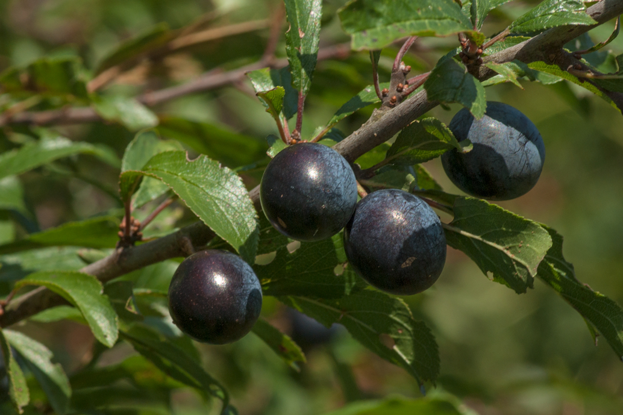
(1) How wide does the hand have to open to take the dark blue plum fruit at (x=496, y=153), in cm?
Solution: 1.3
